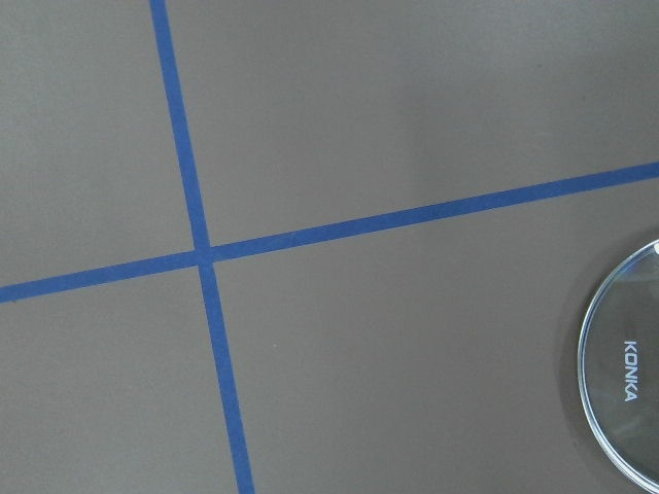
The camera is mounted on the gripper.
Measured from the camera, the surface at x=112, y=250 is 30.6 cm away.
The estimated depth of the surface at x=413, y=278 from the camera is 30.8 cm.
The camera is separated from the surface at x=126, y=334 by 30.4 cm.
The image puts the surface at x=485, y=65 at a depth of 31.4 cm.
